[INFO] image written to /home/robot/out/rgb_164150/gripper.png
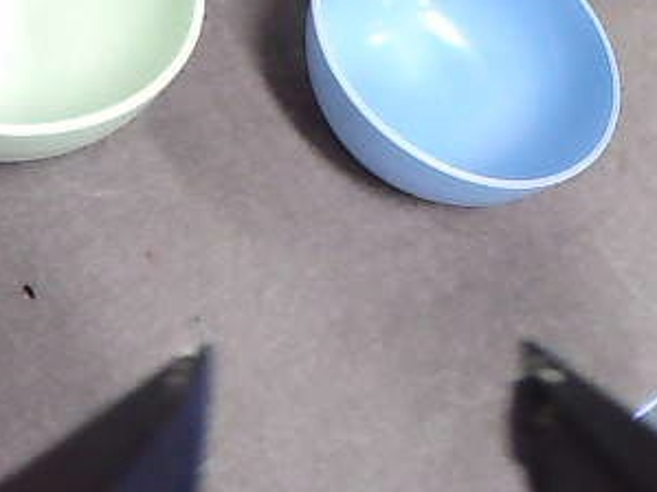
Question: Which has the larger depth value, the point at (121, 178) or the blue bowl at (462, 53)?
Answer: The blue bowl at (462, 53).

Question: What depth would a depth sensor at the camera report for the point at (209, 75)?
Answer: 41.6 centimetres.

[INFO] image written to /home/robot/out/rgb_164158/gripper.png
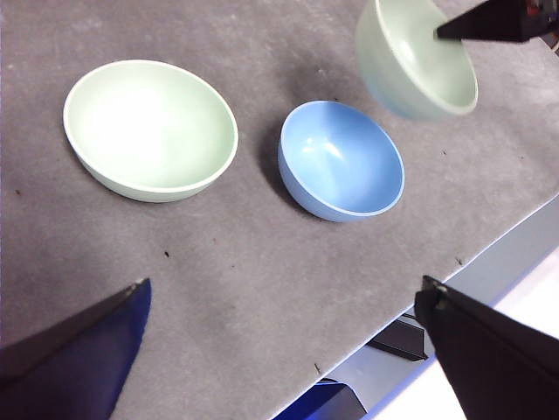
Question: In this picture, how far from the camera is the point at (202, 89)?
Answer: 37.5 centimetres.

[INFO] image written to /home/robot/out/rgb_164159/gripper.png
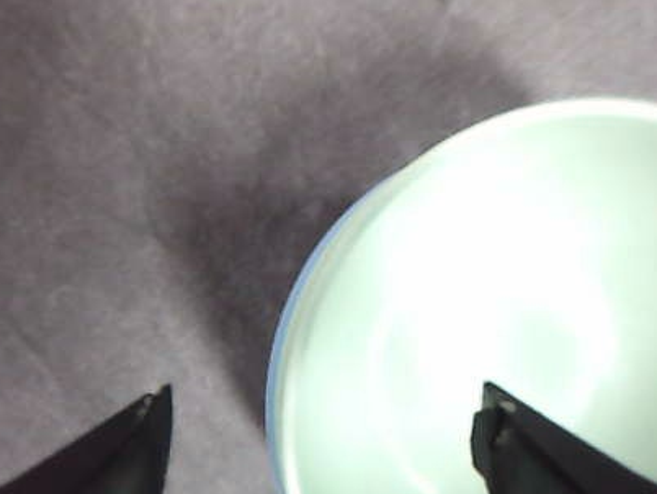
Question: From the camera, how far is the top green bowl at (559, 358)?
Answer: 24.8 centimetres.

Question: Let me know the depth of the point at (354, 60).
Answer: 25.3 centimetres.

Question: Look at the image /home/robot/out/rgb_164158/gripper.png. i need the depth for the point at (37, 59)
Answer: 38.6 centimetres.

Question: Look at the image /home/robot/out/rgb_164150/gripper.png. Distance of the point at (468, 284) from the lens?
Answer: 41.1 centimetres.

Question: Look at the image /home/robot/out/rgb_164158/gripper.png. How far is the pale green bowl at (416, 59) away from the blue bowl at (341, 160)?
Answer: 13.1 centimetres.

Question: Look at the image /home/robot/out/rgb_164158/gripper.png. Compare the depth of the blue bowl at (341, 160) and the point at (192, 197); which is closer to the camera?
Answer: The point at (192, 197).

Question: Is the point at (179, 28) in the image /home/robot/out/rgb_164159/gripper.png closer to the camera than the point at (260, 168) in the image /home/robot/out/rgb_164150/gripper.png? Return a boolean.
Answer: True

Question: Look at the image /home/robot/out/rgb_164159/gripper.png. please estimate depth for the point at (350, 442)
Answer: 22.1 centimetres.

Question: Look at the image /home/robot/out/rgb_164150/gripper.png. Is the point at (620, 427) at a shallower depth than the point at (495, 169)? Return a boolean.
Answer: True

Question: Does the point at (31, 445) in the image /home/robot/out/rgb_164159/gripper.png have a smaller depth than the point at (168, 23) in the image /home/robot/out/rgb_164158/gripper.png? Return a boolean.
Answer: True

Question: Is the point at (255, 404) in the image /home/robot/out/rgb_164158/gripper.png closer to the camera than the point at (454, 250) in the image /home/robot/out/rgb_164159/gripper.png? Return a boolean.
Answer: False

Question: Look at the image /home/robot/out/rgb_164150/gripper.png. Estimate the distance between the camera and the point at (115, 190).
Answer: 37.7 centimetres.

